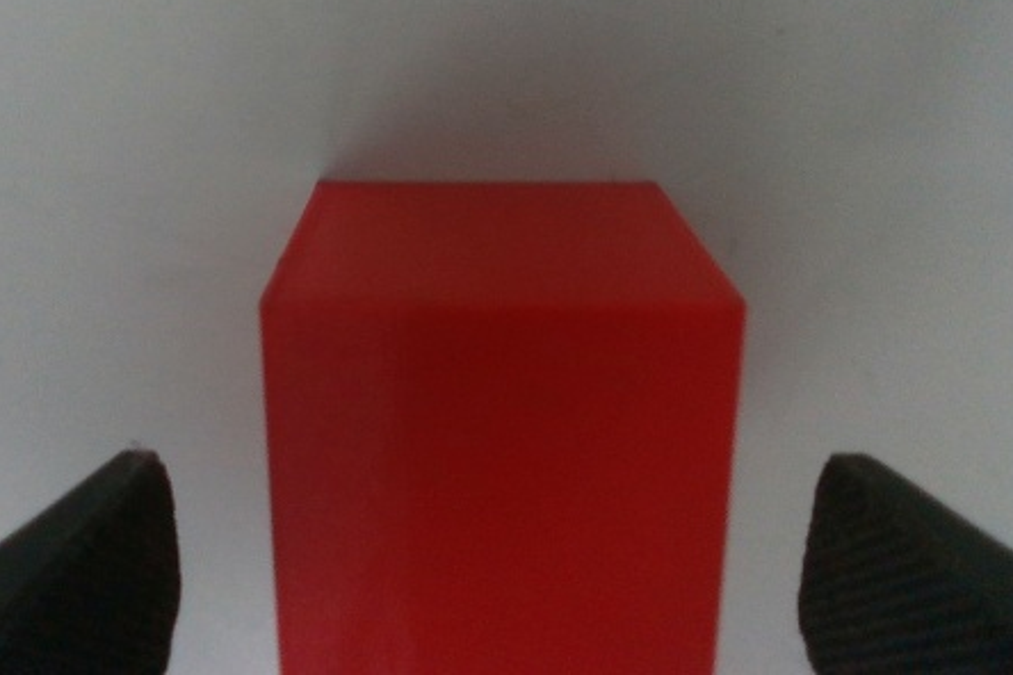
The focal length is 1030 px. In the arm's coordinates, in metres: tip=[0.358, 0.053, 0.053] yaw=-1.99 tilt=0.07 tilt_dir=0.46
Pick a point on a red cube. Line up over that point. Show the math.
Red cube: pixel (503, 320)
Spot straight below the gripper: (491, 537)
Error right in the image ≈ 0.000 m
Error up in the image ≈ 0.026 m
Image right, in the arm's axes = (cos(yaw), sin(yaw)) = (cos(-1.99), sin(-1.99)) = (-0.407, -0.913)
Image up, in the arm's axes = (-sin(yaw), cos(yaw)) = (0.913, -0.407)
Move = error right * image right + error up * image up = 0.000 * (-0.407, -0.913) + 0.026 * (0.913, -0.407) = (0.024, -0.011) m
New position = tip + move = (0.358, 0.053) + (0.024, -0.011) = (0.382, 0.042) m
Length of the move = sqrt(0.024^2 + (-0.011)^2) = 0.026 m
Already lined up (within 0.02 m)? 0.026 >= 0.02, so no
